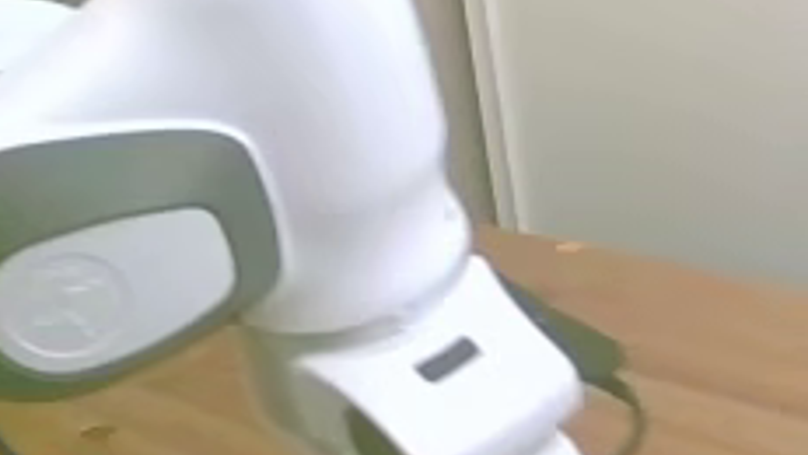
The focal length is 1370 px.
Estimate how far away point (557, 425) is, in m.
0.468
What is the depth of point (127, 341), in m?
0.410
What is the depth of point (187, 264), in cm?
41.0
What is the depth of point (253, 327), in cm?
47.4
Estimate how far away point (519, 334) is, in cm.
47.1
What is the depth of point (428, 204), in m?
0.471
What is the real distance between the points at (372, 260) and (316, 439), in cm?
13.7
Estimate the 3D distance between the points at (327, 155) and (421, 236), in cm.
5.2
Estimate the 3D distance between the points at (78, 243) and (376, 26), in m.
0.110
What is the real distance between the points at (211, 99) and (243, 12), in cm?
2.8
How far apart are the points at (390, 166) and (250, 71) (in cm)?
5.7
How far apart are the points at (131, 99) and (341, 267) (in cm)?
9.1
